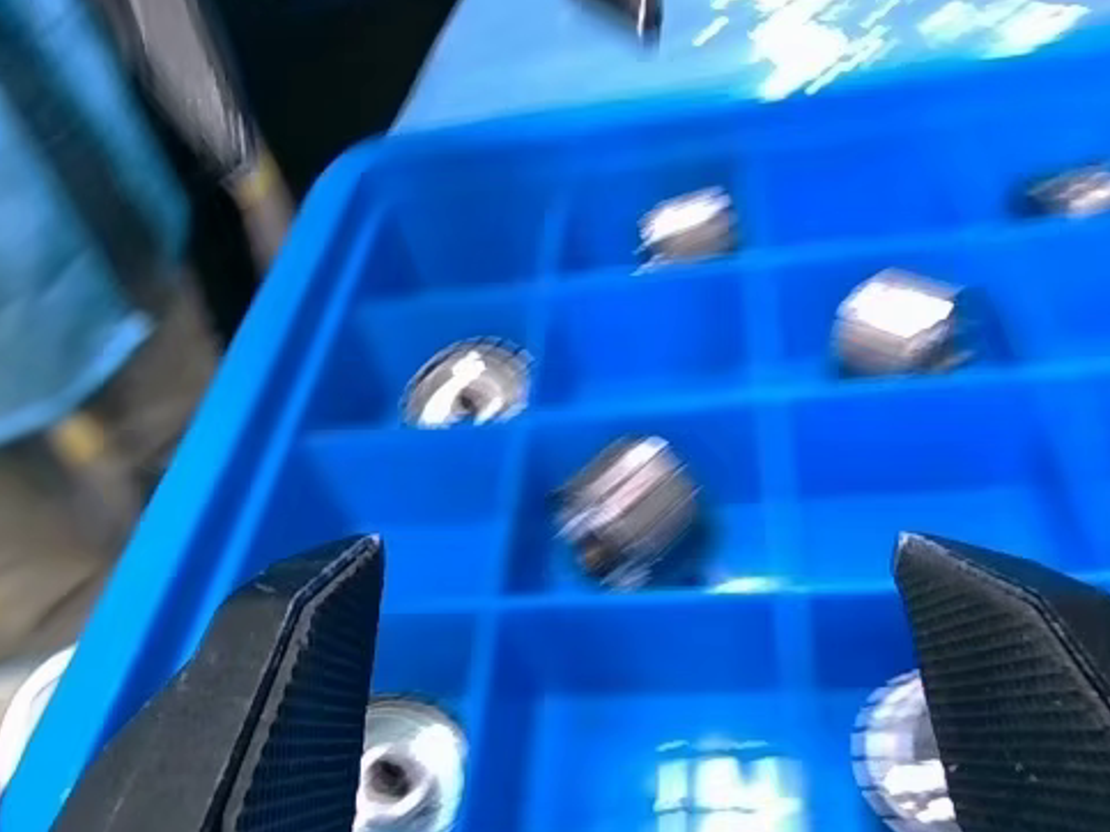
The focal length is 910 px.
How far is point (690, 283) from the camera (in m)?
0.217
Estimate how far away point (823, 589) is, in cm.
15.6
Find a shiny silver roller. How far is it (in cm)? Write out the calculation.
Position in the image: (476, 380)
Opposite edges: (410, 382), (527, 382)
Size in pixels = 527 - 410 = 117 px
True size ≈ 2.8 cm
Distance = focal length * true size / size in pixels = 910 * 2.8 / 117 = 21.8 cm
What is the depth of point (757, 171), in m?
0.242
